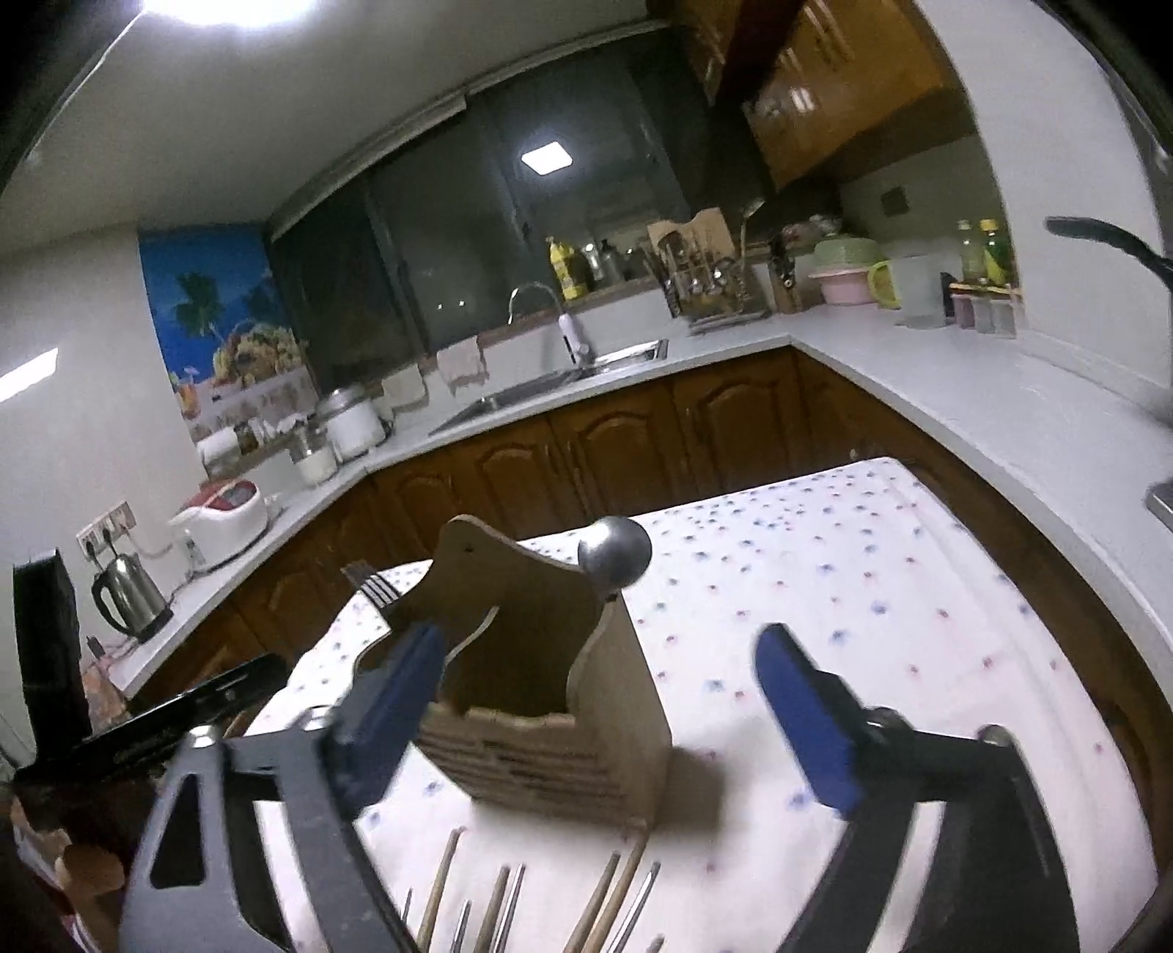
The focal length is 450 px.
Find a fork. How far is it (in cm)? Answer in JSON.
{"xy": [374, 587], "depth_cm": 24.6}
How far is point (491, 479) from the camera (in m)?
1.388
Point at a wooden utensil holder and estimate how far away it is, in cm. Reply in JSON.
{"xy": [543, 660], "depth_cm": 23.6}
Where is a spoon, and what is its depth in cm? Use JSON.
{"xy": [614, 561], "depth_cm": 20.8}
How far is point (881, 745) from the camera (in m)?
0.062
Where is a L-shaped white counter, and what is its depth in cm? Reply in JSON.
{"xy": [954, 380], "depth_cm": 46.4}
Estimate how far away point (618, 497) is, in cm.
134.7
